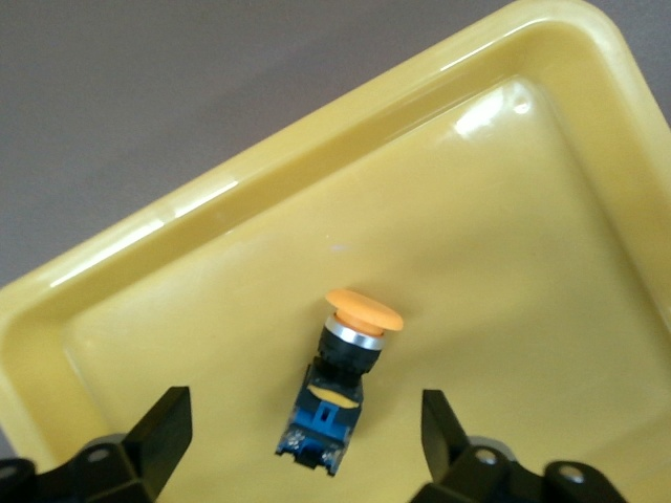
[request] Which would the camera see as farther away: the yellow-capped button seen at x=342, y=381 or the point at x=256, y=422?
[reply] the point at x=256, y=422
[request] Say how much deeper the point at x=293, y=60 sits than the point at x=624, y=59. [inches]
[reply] ~1.4 inches
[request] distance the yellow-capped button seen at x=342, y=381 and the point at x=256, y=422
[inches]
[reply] ~2.6 inches
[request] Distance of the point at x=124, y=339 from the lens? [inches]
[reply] ~8.5 inches
